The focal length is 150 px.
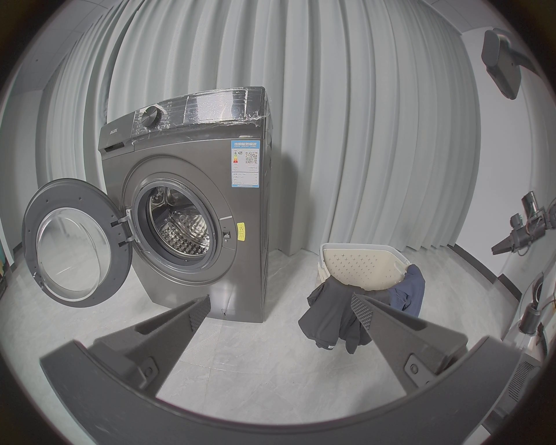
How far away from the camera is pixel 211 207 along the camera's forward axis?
39.3 centimetres

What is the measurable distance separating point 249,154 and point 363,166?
0.824m

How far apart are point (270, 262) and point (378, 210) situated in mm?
878

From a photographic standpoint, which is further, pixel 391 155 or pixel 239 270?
pixel 391 155

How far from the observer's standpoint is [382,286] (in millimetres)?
625

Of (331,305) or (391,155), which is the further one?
(391,155)

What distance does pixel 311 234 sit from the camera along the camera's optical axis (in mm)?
1111

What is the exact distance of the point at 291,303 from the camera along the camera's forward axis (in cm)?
74.0

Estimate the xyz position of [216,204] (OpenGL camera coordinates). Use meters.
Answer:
(-0.164, 0.049, -0.386)

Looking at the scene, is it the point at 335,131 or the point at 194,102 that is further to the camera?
the point at 335,131

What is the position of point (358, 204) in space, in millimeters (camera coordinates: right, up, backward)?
(559, 120, -962)

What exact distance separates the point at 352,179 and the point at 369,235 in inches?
18.62

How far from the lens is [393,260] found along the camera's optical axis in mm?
579

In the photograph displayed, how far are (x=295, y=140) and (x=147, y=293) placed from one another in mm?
1155

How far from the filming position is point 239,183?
0.355m

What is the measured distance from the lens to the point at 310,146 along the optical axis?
0.845 metres

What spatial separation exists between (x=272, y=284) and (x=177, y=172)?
0.757 m

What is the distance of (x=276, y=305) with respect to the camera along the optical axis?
2.375 feet

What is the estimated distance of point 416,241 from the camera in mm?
1144

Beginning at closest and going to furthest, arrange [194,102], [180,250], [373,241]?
1. [194,102]
2. [180,250]
3. [373,241]

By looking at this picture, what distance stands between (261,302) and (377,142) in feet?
3.838

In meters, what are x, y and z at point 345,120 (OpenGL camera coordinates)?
(0.401, 0.602, -0.734)

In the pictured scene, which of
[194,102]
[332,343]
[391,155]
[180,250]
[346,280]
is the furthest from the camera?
[391,155]
